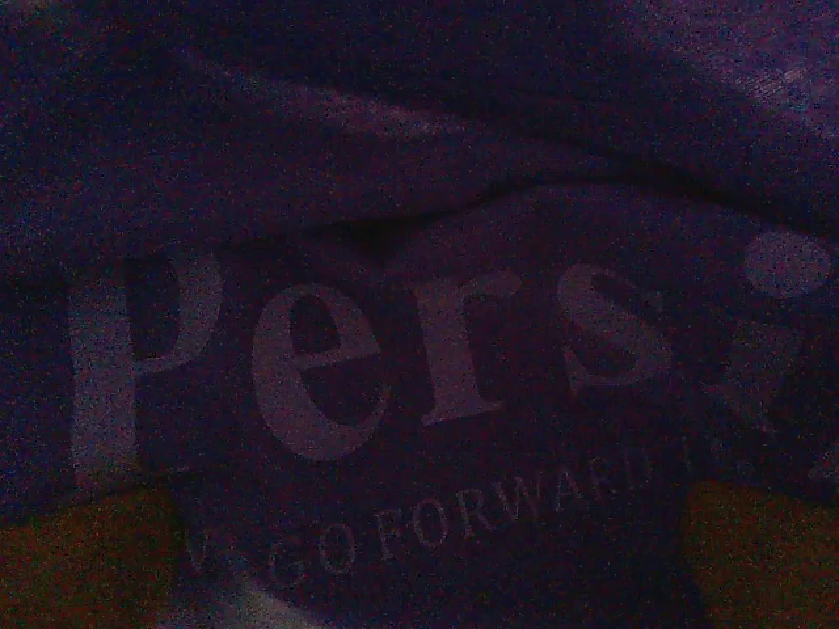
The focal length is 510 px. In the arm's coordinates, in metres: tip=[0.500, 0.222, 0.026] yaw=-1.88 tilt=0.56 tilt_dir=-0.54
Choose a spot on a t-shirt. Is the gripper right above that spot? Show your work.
T-shirt: pixel (431, 262)
Going straight down, the gripper lands at: (428, 506)
Offset right in the picture ≈ 0.002 m
Offset up in the picture ≈ 0.047 m
Picture right, in the arm's axes = (cos(yaw), sin(yaw)) = (cos(-1.88), sin(-1.88)) = (-0.304, -0.953)
Picture up, in the arm's axes = (-sin(yaw), cos(yaw)) = (0.953, -0.304)
Move = offset right · picture right + offset up · picture up = 0.002 · (-0.304, -0.953) + 0.047 · (0.953, -0.304) = (0.044, -0.016) m
Target = tip + move = (0.500, 0.222) + (0.044, -0.016) = (0.544, 0.206) m
Distance to move = √(0.044² + (-0.016)²) = 0.047 m
Lined up (within 0.02 m)? 0.047 ≥ 0.02, so no
